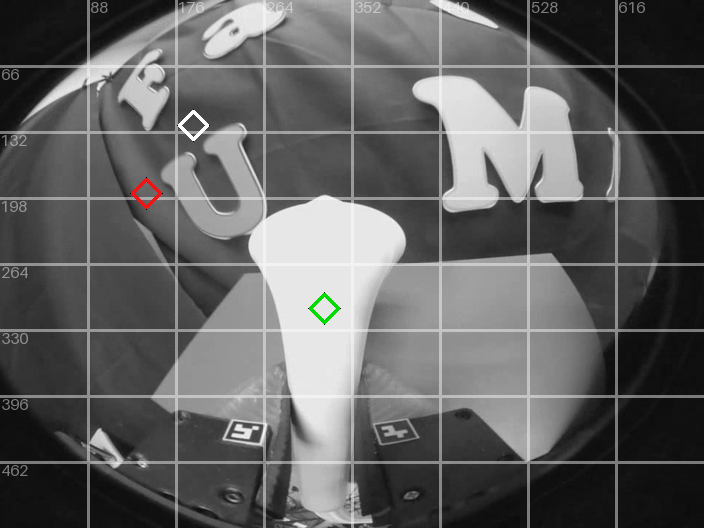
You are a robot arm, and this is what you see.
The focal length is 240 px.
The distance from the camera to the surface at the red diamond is 17.8 inches.
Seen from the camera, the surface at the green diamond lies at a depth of 4.7 inches.
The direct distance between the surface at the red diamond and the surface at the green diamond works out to 28.1 inches.
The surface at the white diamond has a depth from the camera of 13.9 inches.
